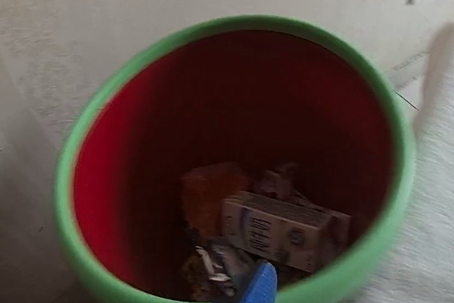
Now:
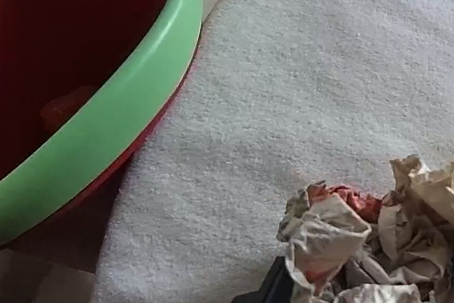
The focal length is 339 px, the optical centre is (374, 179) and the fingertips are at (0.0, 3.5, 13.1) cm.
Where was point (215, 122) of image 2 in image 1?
[424, 262]
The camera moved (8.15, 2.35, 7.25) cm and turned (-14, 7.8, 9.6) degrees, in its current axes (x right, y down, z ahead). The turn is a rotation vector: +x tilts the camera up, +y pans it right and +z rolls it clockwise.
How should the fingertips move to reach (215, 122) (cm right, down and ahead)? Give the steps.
Match in image 1: (424, 262)
Lens distortion: too large to triangulate
Depth by eye: about 14.5 cm
Right of the camera: about -7.4 cm
Down from the camera: about -2.7 cm
From the fingertips = (right, down, depth) - fingertips = (-7.4, -2.7, 14.5) - (0.0, 3.5, 13.1) = (-7.4, -6.2, 1.4) cm
Between the fingers? no
